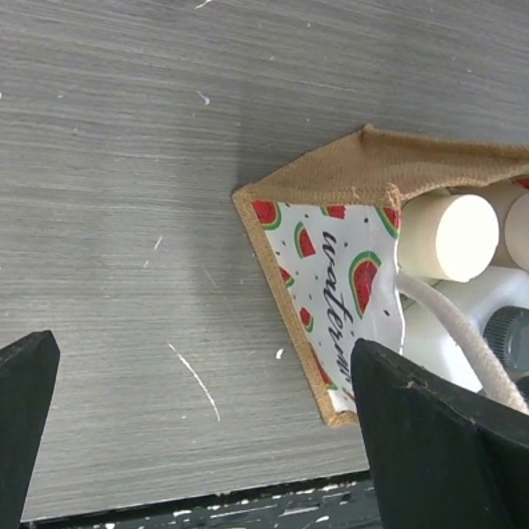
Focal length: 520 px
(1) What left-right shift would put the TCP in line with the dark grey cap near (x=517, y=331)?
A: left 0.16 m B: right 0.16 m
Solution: B
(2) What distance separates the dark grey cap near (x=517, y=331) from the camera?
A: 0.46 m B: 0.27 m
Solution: B
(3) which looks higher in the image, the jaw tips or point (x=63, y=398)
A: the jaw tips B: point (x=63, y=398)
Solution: A
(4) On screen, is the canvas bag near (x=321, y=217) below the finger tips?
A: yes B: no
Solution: B
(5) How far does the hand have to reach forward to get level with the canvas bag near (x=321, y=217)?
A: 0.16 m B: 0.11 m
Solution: A
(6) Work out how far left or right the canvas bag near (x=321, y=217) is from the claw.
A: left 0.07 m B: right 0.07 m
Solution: B
